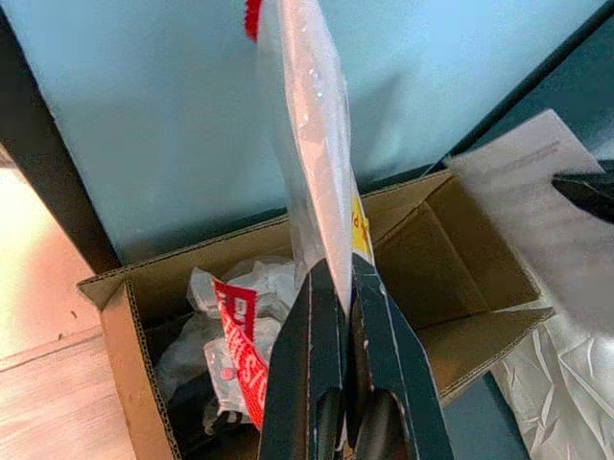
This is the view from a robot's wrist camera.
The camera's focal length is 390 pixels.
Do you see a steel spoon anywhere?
nope
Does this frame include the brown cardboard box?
yep
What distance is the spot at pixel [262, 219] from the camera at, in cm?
40.4 centimeters
